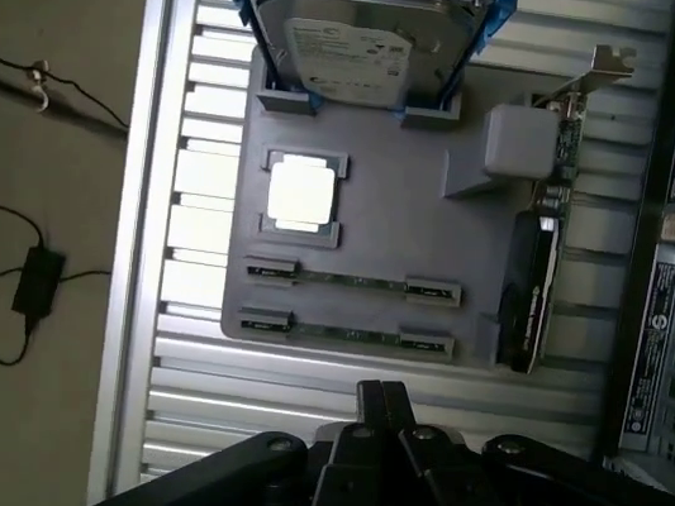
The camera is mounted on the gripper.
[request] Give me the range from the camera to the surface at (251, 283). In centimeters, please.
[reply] 34.9
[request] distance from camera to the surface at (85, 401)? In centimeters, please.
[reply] 123.7
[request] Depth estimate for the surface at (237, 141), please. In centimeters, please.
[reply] 35.3
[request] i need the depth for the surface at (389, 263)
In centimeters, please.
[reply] 34.5
